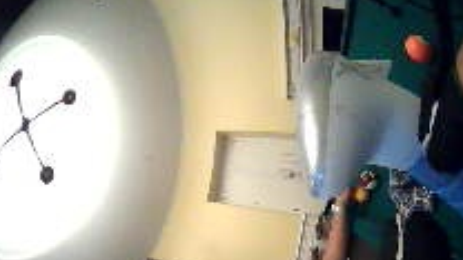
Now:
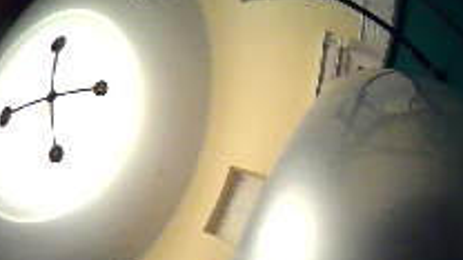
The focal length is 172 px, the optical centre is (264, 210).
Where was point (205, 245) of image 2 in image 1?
[212, 214]
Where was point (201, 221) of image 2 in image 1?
[203, 191]
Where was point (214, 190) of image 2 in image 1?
[207, 159]
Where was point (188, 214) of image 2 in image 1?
[188, 190]
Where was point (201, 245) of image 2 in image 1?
[208, 215]
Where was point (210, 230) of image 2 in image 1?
[212, 198]
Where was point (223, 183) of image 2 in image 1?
[214, 150]
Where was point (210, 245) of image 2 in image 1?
[217, 212]
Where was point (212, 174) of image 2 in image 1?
[200, 145]
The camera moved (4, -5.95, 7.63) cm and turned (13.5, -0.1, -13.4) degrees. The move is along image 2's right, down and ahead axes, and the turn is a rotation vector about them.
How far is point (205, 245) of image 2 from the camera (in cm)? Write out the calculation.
In image 1: (212, 214)
Lens distortion: small
Without the rotation = (212, 214) rotated by (-13.5, 0.1, 13.4) degrees = (207, 242)
Disparity in y = 242 - 245 = -3 px, too small to triangulate
Depth: about 311.3 cm
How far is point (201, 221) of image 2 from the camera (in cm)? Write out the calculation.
In image 1: (203, 191)
Lens distortion: small
Without the rotation = (203, 191) rotated by (-13.5, 0.1, 13.4) degrees = (205, 218)
Disparity in x = 205 - 201 = 4 px, too small to triangulate
Depth: about 339.5 cm
